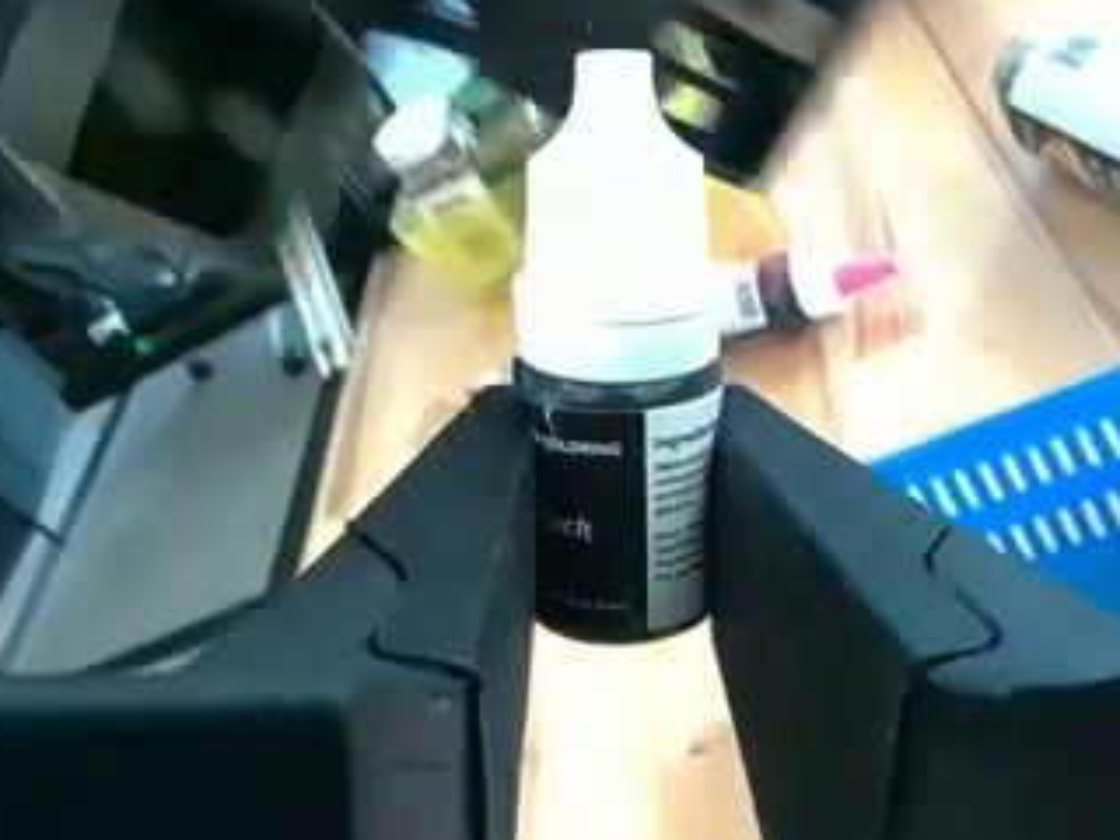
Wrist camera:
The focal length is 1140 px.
the basket at (1114, 484) vs the white cap at (610, 288), which is further away
1. the white cap 2. the basket
2

Could you tell me the width of the white cap at (610, 288)? Use m.
0.014 m

Longest visible extent of the white cap at (610, 288)?
1. 0.003 m 2. 0.007 m 3. 0.026 m 4. 0.013 m
3

